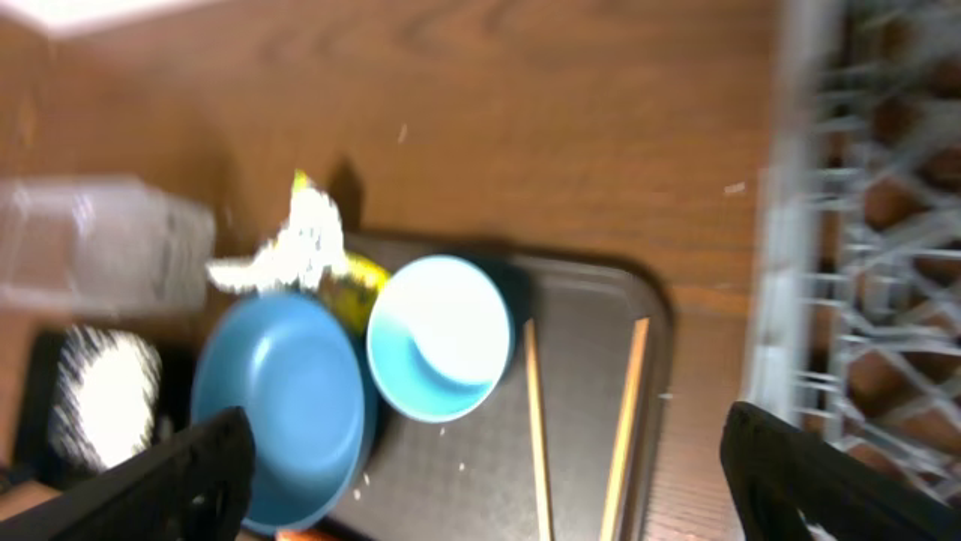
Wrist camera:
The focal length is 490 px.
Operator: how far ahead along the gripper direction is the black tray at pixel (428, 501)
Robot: around 0.215 m
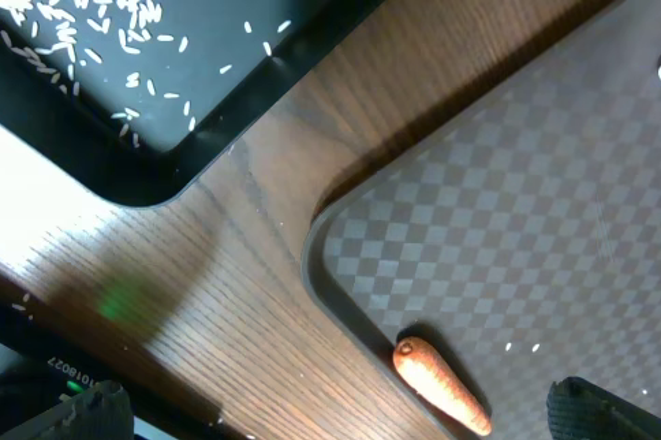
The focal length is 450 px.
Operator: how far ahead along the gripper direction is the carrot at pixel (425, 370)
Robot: around 0.152 m
